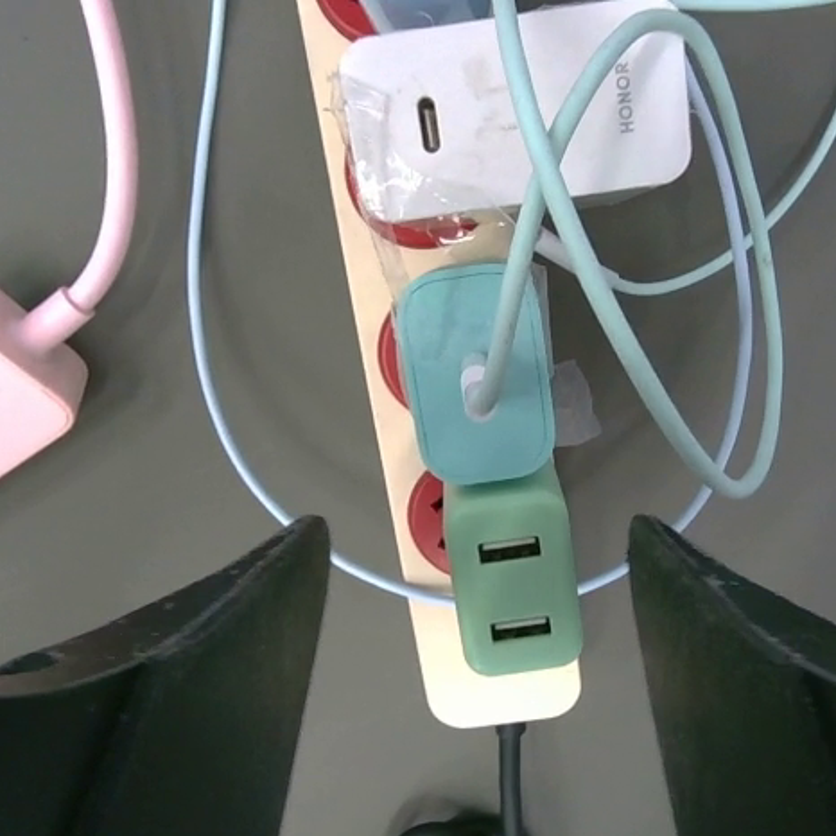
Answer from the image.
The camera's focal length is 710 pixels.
<question>For the power strip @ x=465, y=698 to reach the adapter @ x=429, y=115, which depth direction relative to the camera is needed: farther or closer?</question>
<answer>closer</answer>
<question>Along the camera's axes, how far is it from the adapter @ x=429, y=115 to the teal plug @ x=505, y=528 in each of left/right, up/down and forward/back? Measure in cm.</question>
<answer>right by 1.3, down by 7.1 and forward by 2.9</answer>
<question>Looking at the frame, which way is the teal plug from the power strip, up or down?</question>
<answer>up</answer>
